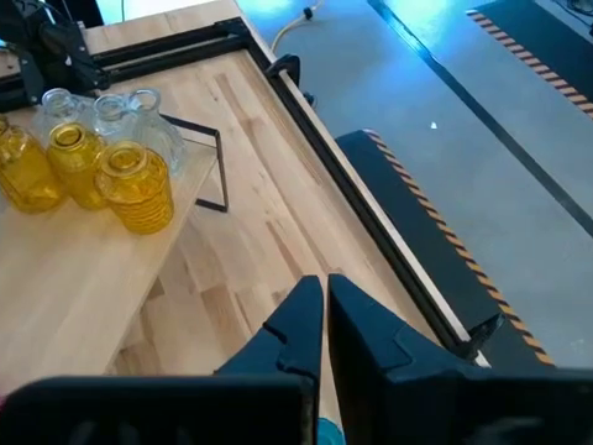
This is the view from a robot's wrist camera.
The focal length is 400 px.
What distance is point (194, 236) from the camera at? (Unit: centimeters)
61.3 cm
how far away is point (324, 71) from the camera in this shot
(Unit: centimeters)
212.7 cm
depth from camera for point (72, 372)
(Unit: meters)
0.366 m
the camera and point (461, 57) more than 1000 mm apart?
yes
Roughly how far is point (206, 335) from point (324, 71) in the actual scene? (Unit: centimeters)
187.1 cm
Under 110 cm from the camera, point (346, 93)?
no
